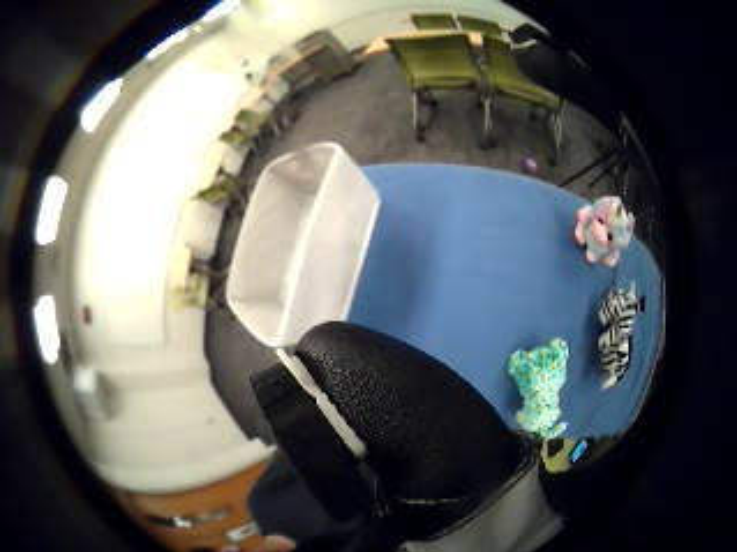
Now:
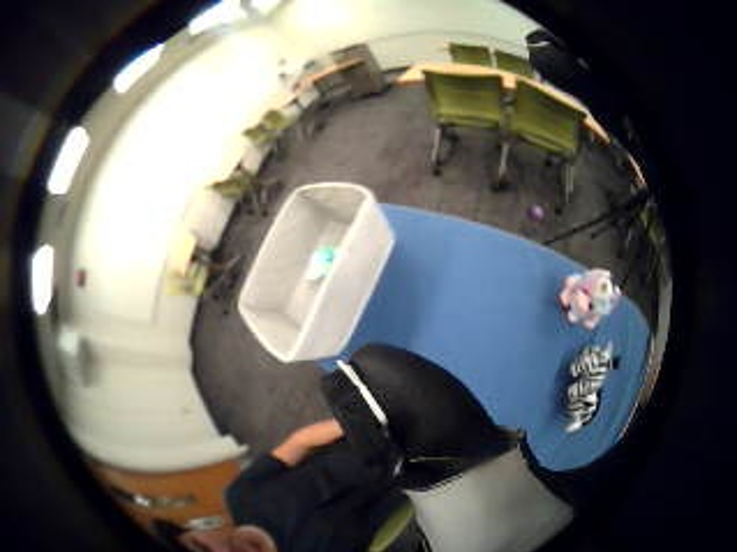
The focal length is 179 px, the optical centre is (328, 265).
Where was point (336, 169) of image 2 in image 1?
hidden
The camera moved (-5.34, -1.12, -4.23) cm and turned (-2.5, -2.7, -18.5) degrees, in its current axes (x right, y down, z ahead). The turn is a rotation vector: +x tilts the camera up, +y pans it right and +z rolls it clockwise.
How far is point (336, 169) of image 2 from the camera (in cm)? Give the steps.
Match in image 1: hidden, so can't triangulate
Estimated depth: about 177.1 cm
